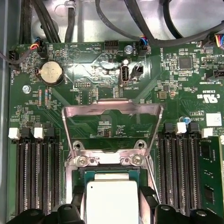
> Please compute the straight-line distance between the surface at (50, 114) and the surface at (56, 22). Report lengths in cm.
about 10.1 cm
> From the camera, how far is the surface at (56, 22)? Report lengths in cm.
about 19.2 cm
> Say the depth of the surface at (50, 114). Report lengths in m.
about 0.163 m
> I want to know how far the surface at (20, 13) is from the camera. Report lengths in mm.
about 185 mm
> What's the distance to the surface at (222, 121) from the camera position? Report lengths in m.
about 0.172 m
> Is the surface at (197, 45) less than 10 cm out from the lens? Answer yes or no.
no
